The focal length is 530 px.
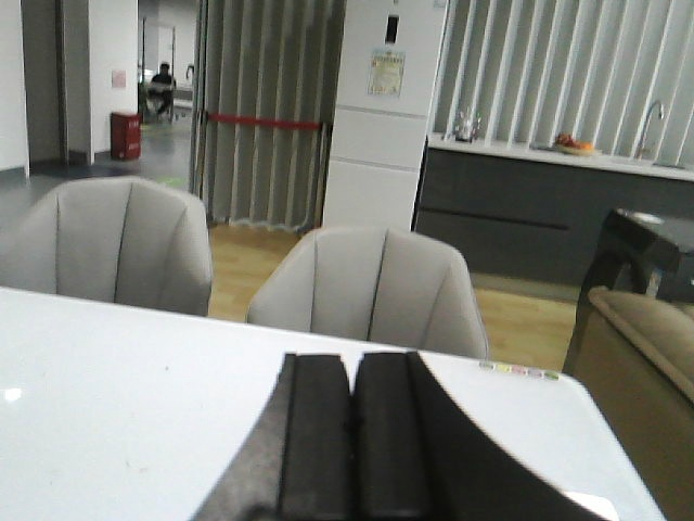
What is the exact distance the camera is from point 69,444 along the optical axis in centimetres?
64.3

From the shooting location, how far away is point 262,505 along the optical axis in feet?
0.243

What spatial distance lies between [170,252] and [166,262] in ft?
0.085

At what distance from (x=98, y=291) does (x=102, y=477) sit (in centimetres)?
76.9

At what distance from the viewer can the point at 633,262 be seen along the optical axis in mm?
1973

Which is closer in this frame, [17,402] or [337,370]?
[337,370]

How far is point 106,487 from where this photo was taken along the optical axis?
58.7cm

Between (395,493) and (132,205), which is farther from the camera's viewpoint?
(132,205)

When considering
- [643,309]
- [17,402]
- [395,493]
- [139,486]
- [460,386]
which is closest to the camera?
[395,493]

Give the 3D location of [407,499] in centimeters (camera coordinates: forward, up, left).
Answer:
(7.8, -3.6, -0.9)

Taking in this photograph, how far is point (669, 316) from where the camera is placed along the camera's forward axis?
1515 millimetres

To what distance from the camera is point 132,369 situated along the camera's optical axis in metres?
0.809

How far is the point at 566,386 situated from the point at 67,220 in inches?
44.01

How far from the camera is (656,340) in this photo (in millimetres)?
1419

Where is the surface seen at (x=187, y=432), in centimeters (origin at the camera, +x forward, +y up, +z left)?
(68.9, -23.6, 20.1)

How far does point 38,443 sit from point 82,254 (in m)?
0.713

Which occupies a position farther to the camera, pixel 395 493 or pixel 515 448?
pixel 515 448

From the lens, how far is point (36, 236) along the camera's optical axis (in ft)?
3.990

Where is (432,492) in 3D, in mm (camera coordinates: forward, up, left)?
(79, -36, -13)

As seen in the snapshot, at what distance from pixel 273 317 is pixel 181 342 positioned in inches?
8.82

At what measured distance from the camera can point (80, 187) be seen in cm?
127.3

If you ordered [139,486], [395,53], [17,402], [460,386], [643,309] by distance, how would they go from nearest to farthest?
[139,486]
[17,402]
[460,386]
[643,309]
[395,53]

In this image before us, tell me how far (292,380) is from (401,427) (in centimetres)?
2.4
